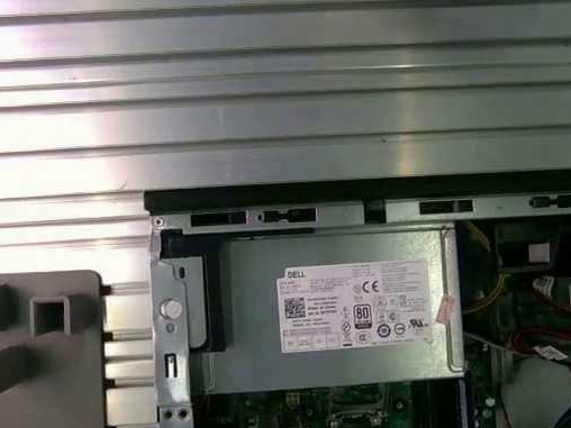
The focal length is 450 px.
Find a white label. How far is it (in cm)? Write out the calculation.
Position in the image: (359, 304)
Endpoints: (278, 310), (429, 301)
Size in the image = √((429 − 278)² + (310 − 301)²) = 151 px
Physical size ≈ 7.7 cm
Depth = focal length × physical size / size in the image = 450 × 7.7 / 151 = 22.9 cm
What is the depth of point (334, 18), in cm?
39.1
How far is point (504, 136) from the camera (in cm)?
39.2
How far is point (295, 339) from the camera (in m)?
0.224
